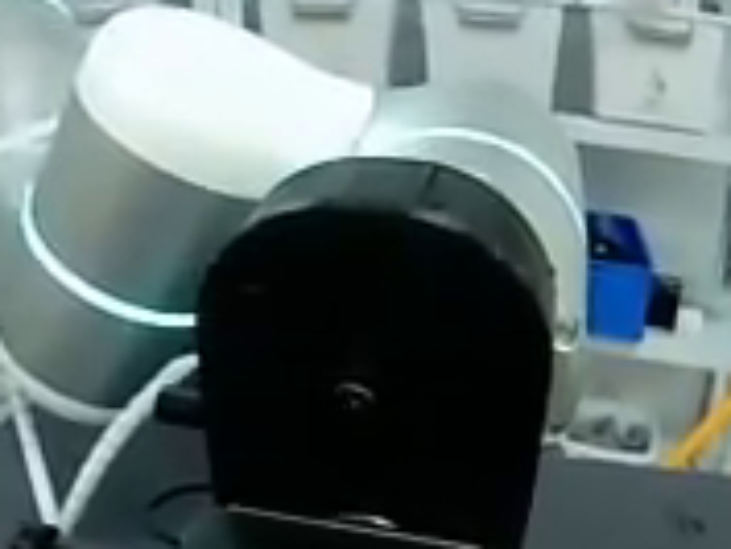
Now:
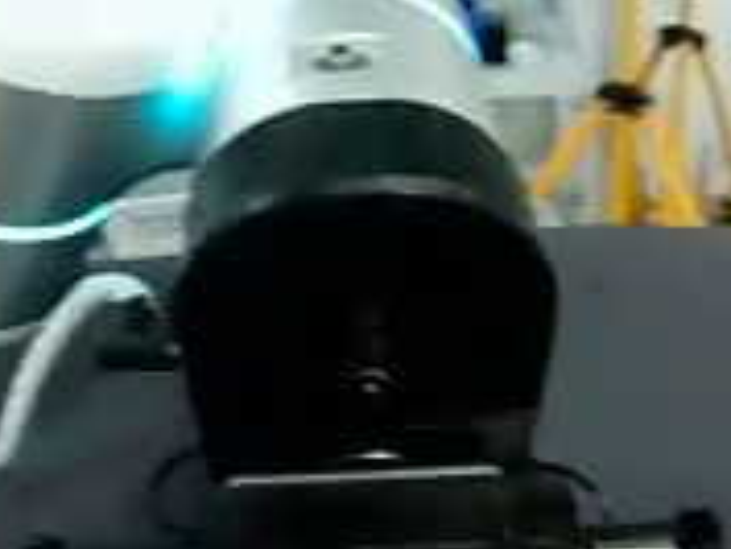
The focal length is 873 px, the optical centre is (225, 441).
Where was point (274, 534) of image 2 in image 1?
out of view
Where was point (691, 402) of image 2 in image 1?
out of view
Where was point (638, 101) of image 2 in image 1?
out of view
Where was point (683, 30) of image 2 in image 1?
out of view
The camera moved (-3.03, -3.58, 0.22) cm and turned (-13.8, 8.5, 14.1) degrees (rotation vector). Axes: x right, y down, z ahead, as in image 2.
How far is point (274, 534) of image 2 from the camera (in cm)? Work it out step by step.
Same point in image 1: out of view, so can't triangulate
Depth ≈ 17.4 cm
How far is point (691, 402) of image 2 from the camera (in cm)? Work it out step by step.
Same point in image 1: out of view, so can't triangulate
Depth ≈ 45.4 cm
